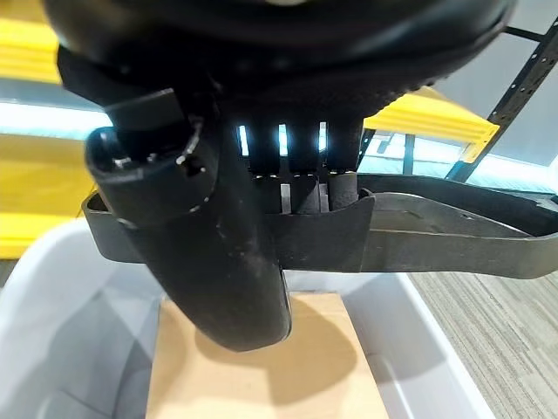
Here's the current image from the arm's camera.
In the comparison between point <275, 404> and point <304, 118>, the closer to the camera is point <304, 118>.
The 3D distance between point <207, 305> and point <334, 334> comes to 29cm.
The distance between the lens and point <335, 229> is 10cm.
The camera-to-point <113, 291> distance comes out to 30cm.
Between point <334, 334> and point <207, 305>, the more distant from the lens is point <334, 334>.
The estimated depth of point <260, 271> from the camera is 7cm.
